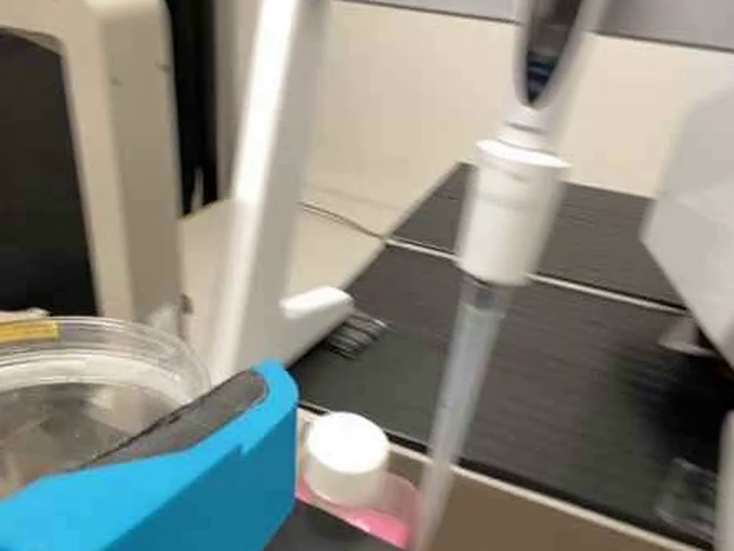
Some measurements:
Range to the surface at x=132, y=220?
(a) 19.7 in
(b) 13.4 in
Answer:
b
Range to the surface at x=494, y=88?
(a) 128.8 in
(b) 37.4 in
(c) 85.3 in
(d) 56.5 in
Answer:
b
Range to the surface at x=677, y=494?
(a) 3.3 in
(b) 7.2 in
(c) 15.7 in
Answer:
c
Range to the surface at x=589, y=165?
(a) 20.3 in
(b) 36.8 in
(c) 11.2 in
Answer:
b
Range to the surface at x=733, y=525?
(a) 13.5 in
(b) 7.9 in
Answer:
a
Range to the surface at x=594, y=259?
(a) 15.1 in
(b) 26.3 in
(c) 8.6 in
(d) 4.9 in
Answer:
b
